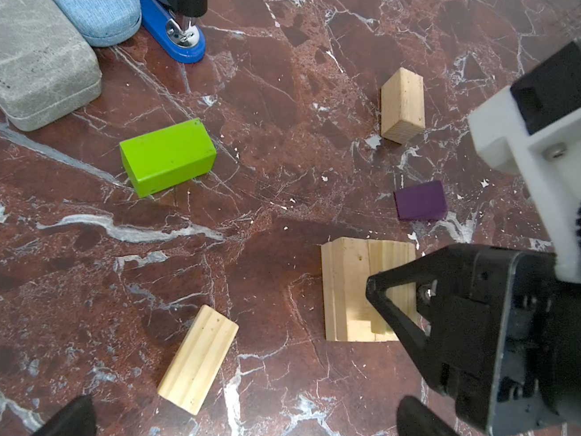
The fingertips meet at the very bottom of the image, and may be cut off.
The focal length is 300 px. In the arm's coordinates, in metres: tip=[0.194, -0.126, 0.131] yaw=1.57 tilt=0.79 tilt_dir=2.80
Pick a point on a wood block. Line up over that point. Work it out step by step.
Wood block: at (189, 376)
Where the gripper would land: (191, 374)
Offset right in the image ≈ -0.001 m
Offset up in the image ≈ -0.001 m
Image right, in the arm's axes = (cos(yaw), sin(yaw)) = (cos(1.57), sin(1.57)) = (0.001, 1.000)
Image up, in the arm's axes = (-sin(yaw), cos(yaw)) = (-1.000, 0.001)
Move = offset right × image right + offset up × image up = -0.001 × (0.001, 1.000) + (-0.001) × (-1.000, 0.001) = (0.001, -0.001) m
Goal = tip + move = (0.194, -0.126) + (0.001, -0.001) = (0.195, -0.127) m
Distance to move = √(0.001² + (-0.001)²) = 0.001 m
Already lined up (within 0.02 m)? 0.001 < 0.02, so yes
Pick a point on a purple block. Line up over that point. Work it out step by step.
Purple block: at (420, 201)
Where the gripper would land: (191, 374)
Offset right in the image ≈ 0.215 m
Offset up in the image ≈ 0.140 m
Image right, in the arm's axes = (cos(yaw), sin(yaw)) = (cos(1.57), sin(1.57)) = (0.001, 1.000)
Image up, in the arm's axes = (-sin(yaw), cos(yaw)) = (-1.000, 0.001)
Move = offset right × image right + offset up × image up = 0.215 × (0.001, 1.000) + 0.140 × (-1.000, 0.001) = (-0.140, 0.215) m
Goal = tip + move = (0.194, -0.126) + (-0.140, 0.215) = (0.054, 0.089) m
Distance to move = √((-0.140)² + 0.215²) = 0.257 m
Already lined up (within 0.02 m)? 0.257 ≥ 0.02, so no
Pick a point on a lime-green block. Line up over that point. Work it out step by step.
Lime-green block: at (172, 155)
Where the gripper would land: (191, 374)
Offset right in the image ≈ -0.023 m
Offset up in the image ≈ 0.137 m
Image right, in the arm's axes = (cos(yaw), sin(yaw)) = (cos(1.57), sin(1.57)) = (0.001, 1.000)
Image up, in the arm's axes = (-sin(yaw), cos(yaw)) = (-1.000, 0.001)
Move = offset right × image right + offset up × image up = -0.023 × (0.001, 1.000) + 0.137 × (-1.000, 0.001) = (-0.137, -0.023) m
Goal = tip + move = (0.194, -0.126) + (-0.137, -0.023) = (0.057, -0.149) m
Distance to move = √((-0.137)² + (-0.023)²) = 0.139 m
Already lined up (within 0.02 m)? 0.139 ≥ 0.02, so no
